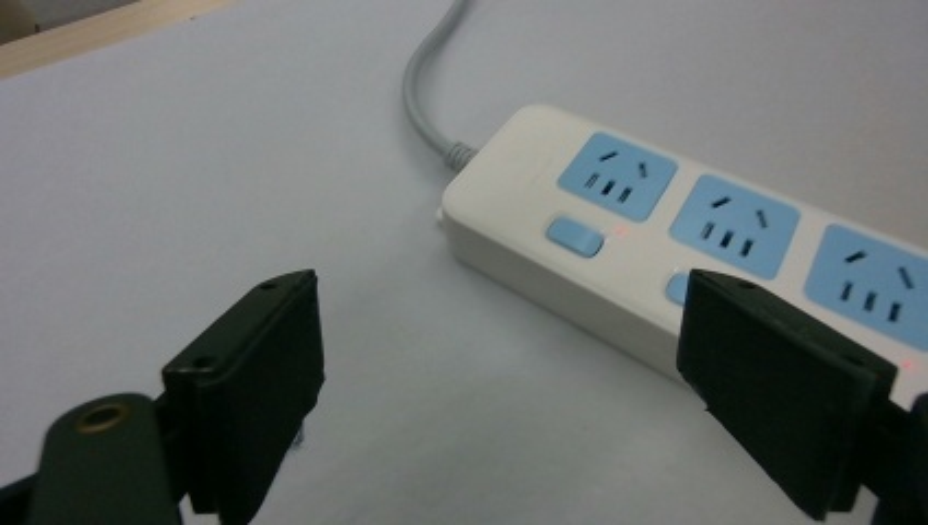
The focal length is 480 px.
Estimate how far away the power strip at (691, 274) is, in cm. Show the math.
Physical size ≈ 7.4 cm
Opposite edges: (655, 368), (730, 176)
Size in the image = √((730 − 655)² + (368 − 176)²) = 206 px
Distance from the camera = focal length × physical size ÷ size in the image = 480 × 7.4 ÷ 206 = 17.2 cm
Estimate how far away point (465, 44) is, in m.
0.273
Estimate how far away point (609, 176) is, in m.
0.173
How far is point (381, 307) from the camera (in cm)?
18.3
